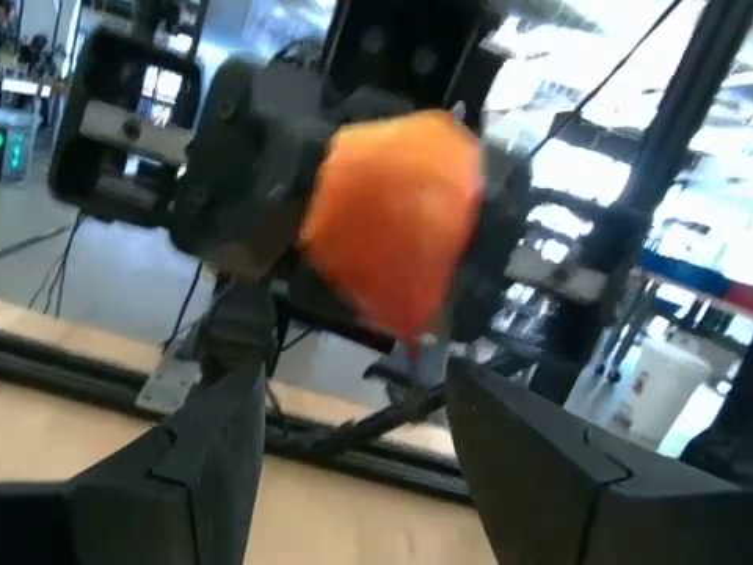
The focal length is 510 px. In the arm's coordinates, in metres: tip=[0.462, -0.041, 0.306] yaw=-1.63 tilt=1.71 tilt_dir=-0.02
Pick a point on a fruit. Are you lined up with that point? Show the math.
Fruit: at (397, 220)
Going straight down, the gripper lands: below the picture
Error right in the picture ~ -0.006 m
Error up in the picture ~ -0.026 m, ignoring height (the point only appears above the landing spot because of the viewpoint)
Picture right, in the arm's axes = (cos(yaw), sin(yaw)) = (cos(-1.63), sin(-1.63)) = (-0.059, -0.998)
Picture up, in the arm's axes = (-sin(yaw), cos(yaw)) = (0.998, -0.059)
Move = error right * picture right + error up * picture up = -0.006 * (-0.059, -0.998) + (-0.026) * (0.998, -0.059) = (-0.026, 0.008) m
Goal = tip + move = (0.462, -0.041) + (-0.026, 0.008) = (0.436, -0.033) m
Distance to move = sqrt((-0.026)**2 + 0.008**2) = 0.027 m
Lined up (within 0.02 m)? 0.027 >= 0.02, so no
